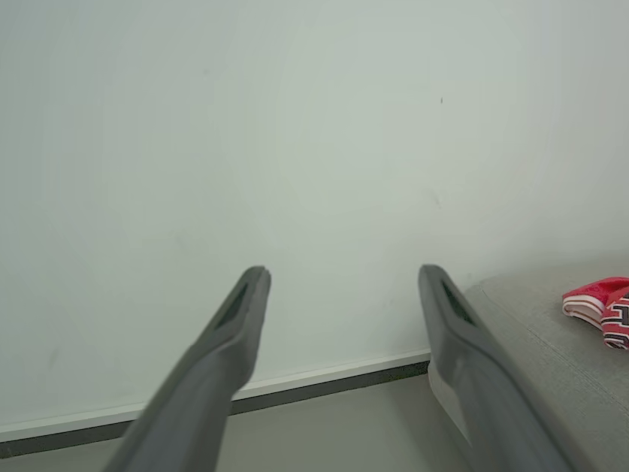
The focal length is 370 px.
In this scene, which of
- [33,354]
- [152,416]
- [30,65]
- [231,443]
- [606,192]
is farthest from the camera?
[606,192]

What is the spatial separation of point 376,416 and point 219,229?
502 mm

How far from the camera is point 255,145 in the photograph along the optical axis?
54.0 cm

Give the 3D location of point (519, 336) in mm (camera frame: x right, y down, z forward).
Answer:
(291, 142, 501)

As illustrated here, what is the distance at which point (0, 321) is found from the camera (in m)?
0.530

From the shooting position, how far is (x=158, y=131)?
1.630ft

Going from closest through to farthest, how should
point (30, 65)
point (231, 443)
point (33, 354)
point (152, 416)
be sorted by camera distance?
point (152, 416), point (30, 65), point (33, 354), point (231, 443)

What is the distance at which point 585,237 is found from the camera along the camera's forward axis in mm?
839

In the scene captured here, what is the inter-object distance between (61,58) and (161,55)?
0.362ft

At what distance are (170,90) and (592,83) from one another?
744 millimetres

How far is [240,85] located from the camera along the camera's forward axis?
0.504 m

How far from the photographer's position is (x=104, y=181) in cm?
50.1

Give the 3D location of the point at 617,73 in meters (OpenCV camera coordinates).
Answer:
(0.588, -0.318, 0.673)

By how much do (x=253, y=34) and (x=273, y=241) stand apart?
298 millimetres

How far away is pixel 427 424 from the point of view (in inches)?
28.69

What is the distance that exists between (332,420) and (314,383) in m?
0.081

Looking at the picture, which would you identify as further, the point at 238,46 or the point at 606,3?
the point at 606,3

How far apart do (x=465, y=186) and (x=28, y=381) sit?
0.808 m

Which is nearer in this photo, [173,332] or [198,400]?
[198,400]

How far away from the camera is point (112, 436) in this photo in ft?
2.156

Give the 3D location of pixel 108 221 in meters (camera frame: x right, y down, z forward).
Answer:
(-0.286, -0.020, 0.522)

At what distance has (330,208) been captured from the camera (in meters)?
0.615
